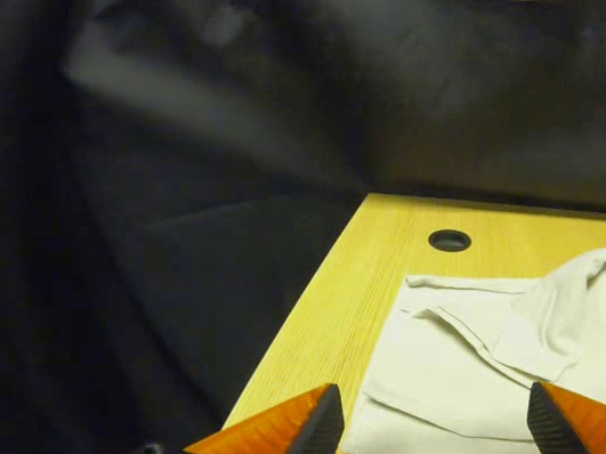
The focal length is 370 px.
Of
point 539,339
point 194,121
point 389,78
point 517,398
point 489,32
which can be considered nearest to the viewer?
point 517,398

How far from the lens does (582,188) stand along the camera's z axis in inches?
15.82

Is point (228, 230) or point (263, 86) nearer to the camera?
point (263, 86)

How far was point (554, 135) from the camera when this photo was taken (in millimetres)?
373

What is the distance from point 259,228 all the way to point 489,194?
0.351 metres

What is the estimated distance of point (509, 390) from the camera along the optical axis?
0.195 meters

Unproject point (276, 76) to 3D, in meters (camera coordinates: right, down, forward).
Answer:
(-0.047, -0.214, 0.437)

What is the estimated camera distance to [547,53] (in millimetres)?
311

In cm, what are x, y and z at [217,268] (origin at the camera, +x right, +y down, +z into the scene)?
(-14.4, 7.4, 58.9)

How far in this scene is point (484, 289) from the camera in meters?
0.308

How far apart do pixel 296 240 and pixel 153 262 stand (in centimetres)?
25.4

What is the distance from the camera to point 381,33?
0.366m

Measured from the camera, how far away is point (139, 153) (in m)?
0.506

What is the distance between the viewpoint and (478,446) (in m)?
0.163

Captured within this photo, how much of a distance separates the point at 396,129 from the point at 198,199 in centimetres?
31.4

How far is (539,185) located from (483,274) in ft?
0.682

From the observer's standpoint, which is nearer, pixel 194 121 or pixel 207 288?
pixel 194 121

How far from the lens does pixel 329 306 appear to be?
33.1 centimetres

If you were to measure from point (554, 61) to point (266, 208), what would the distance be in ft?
1.496

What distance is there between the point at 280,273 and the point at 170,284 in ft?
0.637

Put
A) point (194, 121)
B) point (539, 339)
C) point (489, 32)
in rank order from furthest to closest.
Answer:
point (194, 121), point (489, 32), point (539, 339)

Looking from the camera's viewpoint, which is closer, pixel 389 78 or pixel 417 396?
pixel 417 396

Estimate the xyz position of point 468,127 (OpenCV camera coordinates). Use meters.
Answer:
(0.202, -0.148, 0.413)
